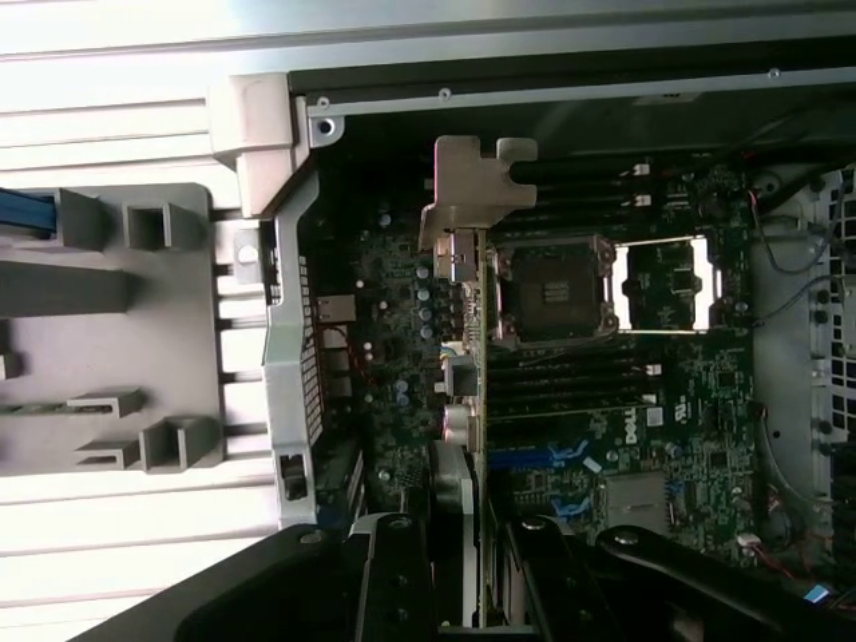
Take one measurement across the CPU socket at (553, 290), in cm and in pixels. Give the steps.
True size ~ 7.4 cm
Edge pixels: (552, 240), (556, 345)
Size in pixels = sqrt((556 - 552)**2 + (345 - 240)**2) = 105 px
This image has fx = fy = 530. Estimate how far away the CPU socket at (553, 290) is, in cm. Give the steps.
Depth = focal length * true size / size in pixels = 530 * 7.4 / 105 = 37.4 cm
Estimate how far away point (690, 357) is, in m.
0.38
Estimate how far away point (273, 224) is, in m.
0.23
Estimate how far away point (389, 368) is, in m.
0.37
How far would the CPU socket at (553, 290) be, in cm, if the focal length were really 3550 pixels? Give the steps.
Depth = focal length * true size / size in pixels = 3550 * 7.4 / 105 = 250.2 cm
